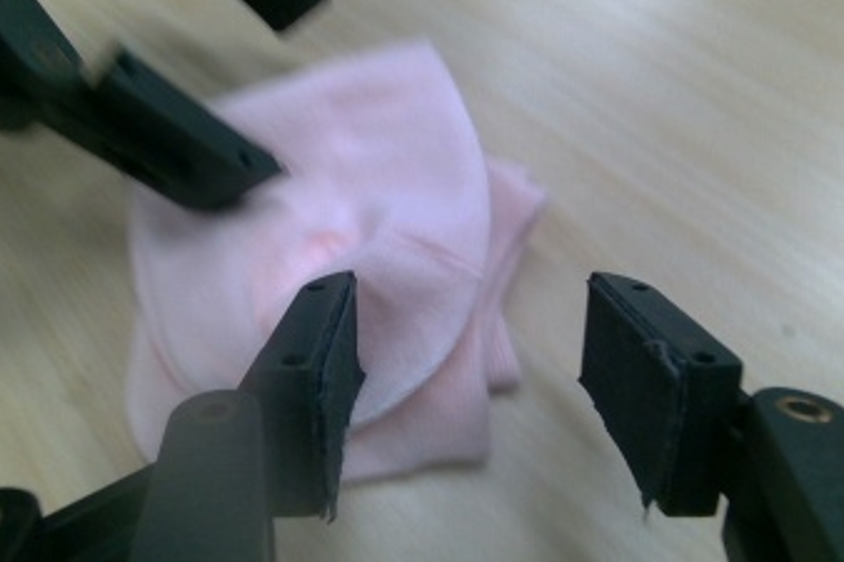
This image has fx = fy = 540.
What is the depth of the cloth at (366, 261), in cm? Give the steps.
Actual span ~ 9.0 cm
Edge pixels: (134, 255), (516, 265)
Span in pixels = sqrt((516 - 134)**2 + (265 - 255)**2) = 382 px
Depth = focal length * actual span / span in pixels = 540 * 9.0 / 382 = 12.7 cm
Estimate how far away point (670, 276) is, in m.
0.14
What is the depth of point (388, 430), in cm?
11.2
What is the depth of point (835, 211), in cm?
15.3
